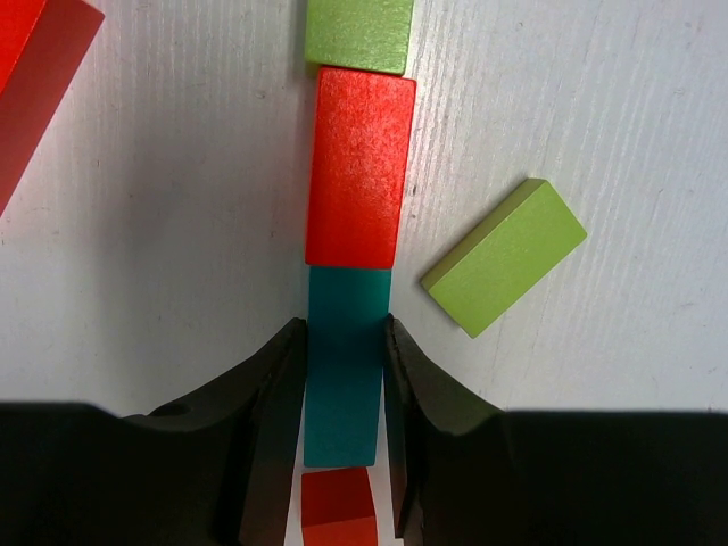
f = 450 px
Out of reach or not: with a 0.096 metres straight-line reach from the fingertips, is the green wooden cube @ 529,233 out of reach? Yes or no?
No
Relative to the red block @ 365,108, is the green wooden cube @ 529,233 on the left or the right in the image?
Right
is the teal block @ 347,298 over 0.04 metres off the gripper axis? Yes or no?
No
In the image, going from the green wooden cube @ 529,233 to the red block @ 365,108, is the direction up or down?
Up
